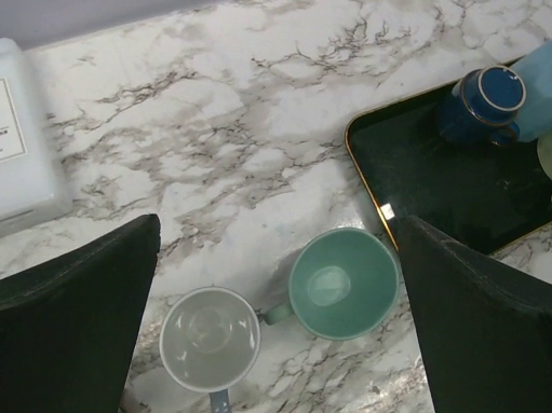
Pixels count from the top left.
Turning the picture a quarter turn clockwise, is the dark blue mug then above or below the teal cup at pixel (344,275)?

below

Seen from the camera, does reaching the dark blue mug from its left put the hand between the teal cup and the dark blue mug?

yes

